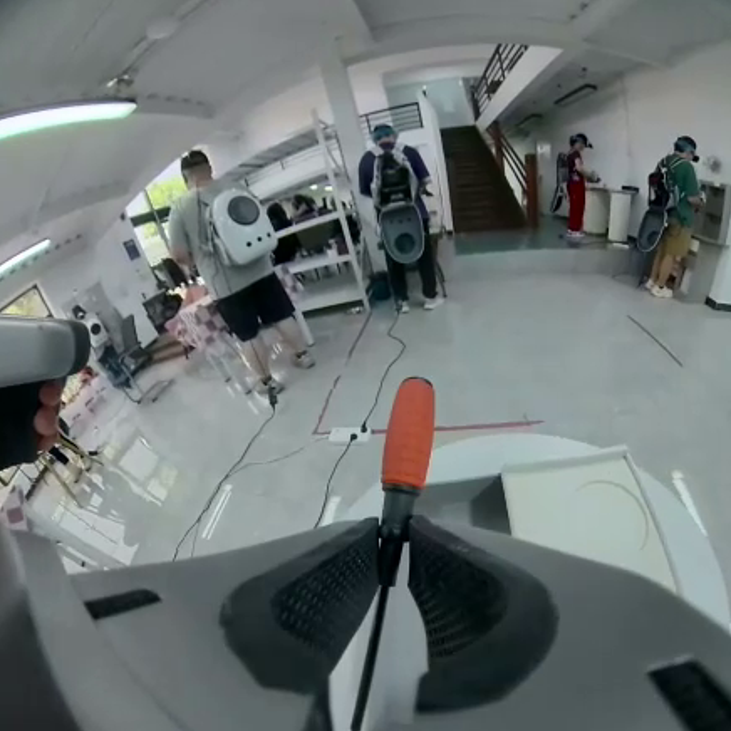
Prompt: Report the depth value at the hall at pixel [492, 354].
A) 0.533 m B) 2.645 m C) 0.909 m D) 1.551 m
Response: D)

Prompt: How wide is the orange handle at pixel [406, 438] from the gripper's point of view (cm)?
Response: 2.2 cm

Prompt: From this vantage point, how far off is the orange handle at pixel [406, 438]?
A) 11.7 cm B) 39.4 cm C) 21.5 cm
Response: A)

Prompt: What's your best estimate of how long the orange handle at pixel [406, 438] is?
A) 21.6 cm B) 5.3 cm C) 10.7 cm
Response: B)

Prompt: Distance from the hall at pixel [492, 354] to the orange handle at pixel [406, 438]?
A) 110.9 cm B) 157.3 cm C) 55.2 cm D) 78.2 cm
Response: B)

